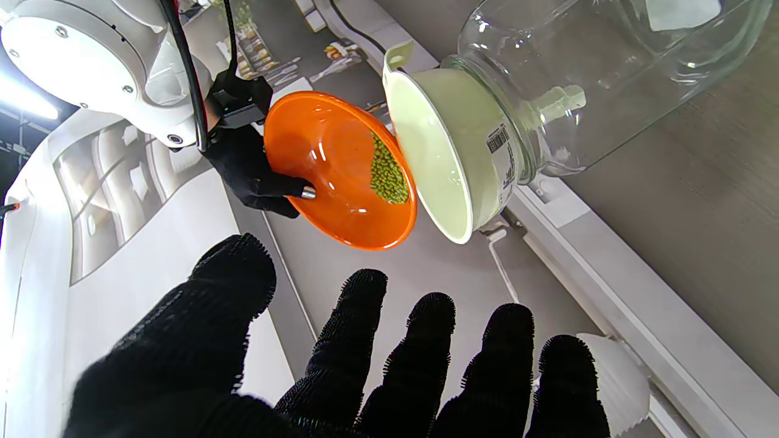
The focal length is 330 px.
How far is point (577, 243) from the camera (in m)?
0.46
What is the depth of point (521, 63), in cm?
16.7
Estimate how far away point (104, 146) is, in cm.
79.6
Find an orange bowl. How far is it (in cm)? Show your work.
Pixel: (320, 128)
Endpoints: (299, 92), (387, 248)
Apparent span = √((387 − 299)² + (248 − 92)²) = 179 px
Real span ≈ 16.6 cm
Distance from the camera = focal length × real span / apparent span = 330 × 16.6 / 179 = 30.6 cm
